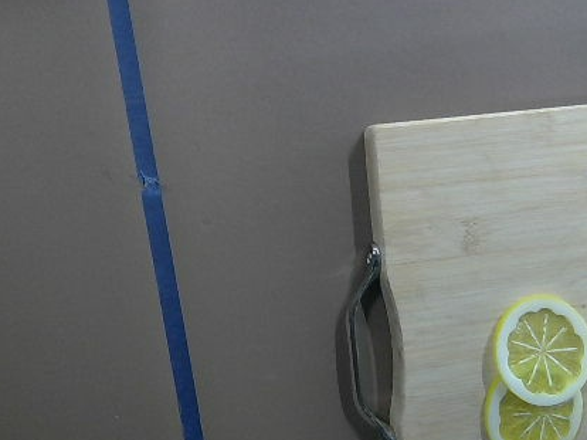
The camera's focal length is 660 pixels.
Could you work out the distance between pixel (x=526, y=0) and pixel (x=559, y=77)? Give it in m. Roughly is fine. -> 0.05 m.
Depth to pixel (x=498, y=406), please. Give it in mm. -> 361 mm.
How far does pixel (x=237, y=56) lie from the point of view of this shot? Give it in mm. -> 345 mm.
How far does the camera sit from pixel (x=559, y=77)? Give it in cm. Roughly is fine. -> 37 cm.
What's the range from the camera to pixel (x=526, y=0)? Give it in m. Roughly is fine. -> 0.37 m.
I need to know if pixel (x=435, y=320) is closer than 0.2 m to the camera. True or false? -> False.
